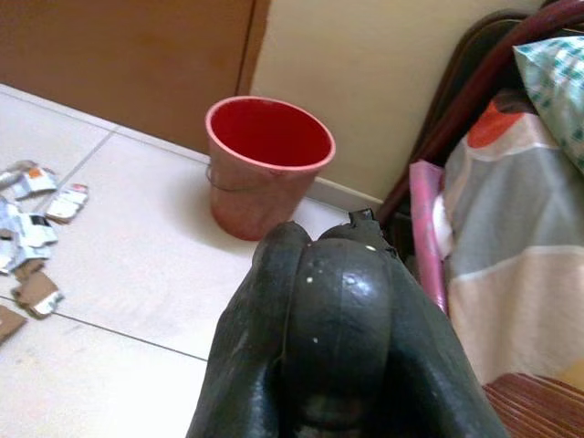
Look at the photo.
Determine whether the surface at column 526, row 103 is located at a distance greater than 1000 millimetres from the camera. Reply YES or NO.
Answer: NO.
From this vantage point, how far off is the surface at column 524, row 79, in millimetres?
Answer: It's 625 millimetres away.
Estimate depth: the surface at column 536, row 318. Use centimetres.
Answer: Approximately 42.6 centimetres.
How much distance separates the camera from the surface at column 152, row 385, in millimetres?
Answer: Estimated at 691 millimetres.
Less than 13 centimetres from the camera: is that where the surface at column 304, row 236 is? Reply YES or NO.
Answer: YES.
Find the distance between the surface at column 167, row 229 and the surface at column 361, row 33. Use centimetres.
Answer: About 64.4 centimetres.
